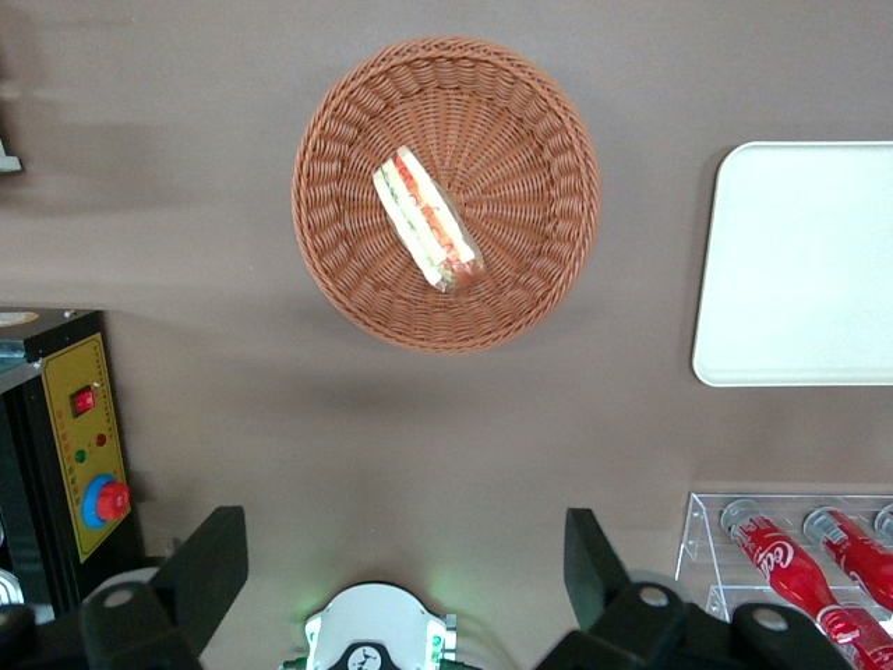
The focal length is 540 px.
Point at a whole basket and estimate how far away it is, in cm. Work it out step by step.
Pixel: (489, 124)
Edge pixels: (445, 38), (445, 352)
Apparent span = 352 − 38 = 314 px
Real span ≈ 28.9 cm
Depth = focal length × real span / apparent span = 540 × 28.9 / 314 = 49.7 cm
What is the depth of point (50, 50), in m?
0.52
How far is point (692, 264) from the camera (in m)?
0.59
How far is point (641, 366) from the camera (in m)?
0.62
